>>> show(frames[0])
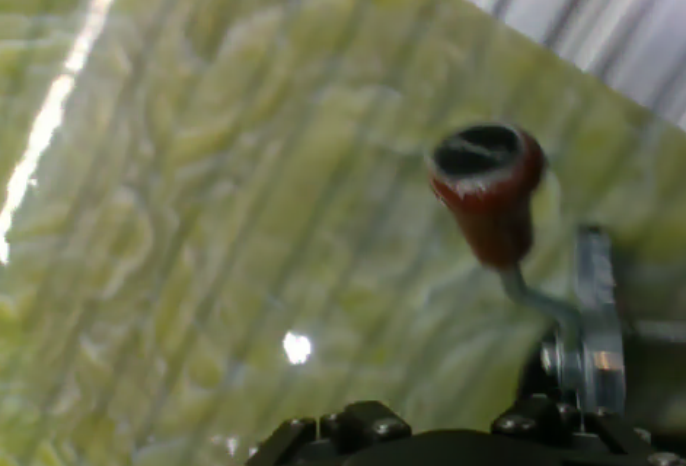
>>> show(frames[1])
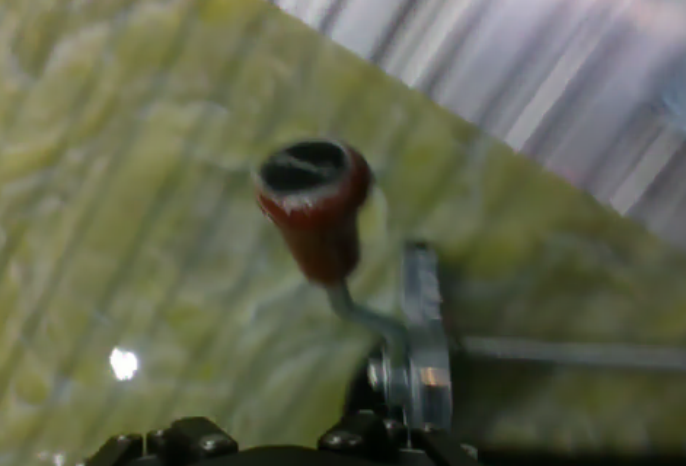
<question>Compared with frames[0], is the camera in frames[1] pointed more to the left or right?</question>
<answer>right</answer>
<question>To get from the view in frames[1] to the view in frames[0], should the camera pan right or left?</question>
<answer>left</answer>
